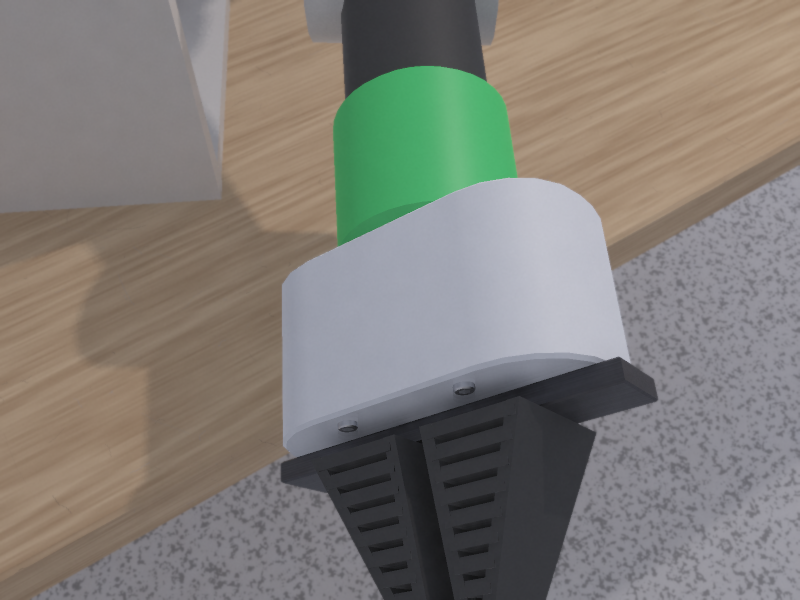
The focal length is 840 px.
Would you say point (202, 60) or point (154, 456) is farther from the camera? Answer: point (202, 60)
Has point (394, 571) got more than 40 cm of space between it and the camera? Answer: No.
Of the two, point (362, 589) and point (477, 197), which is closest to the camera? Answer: point (477, 197)
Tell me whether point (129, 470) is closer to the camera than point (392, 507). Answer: No.
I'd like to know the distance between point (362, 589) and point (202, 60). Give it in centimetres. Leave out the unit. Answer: 81.1
